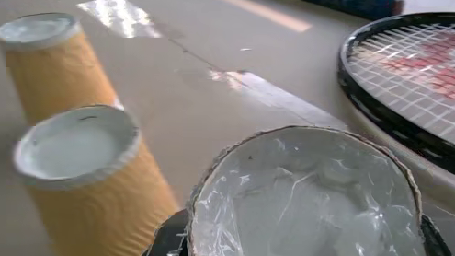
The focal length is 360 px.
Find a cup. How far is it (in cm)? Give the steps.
Position in the image: (55, 71)
Endpoints: (13, 83), (93, 52)
Size in the image = sqrt((93 - 13)^2 + (83 - 52)^2) = 86 px
Actual size: about 5.8 cm
Depth = focal length * actual size / size in the image = 360 * 5.8 / 86 = 24.3 cm
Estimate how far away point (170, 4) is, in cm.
51.0
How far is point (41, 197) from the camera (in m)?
0.153
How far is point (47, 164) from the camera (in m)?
0.153
